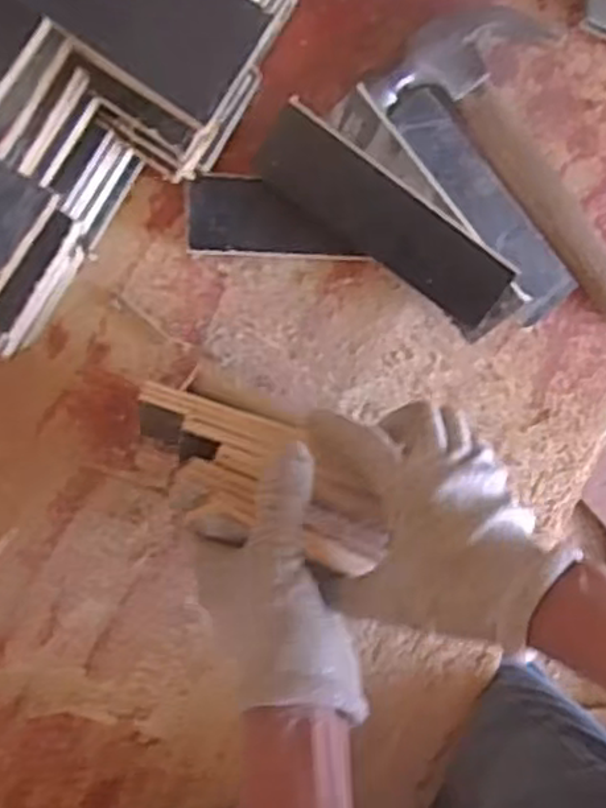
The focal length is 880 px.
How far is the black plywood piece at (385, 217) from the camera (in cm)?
53.2
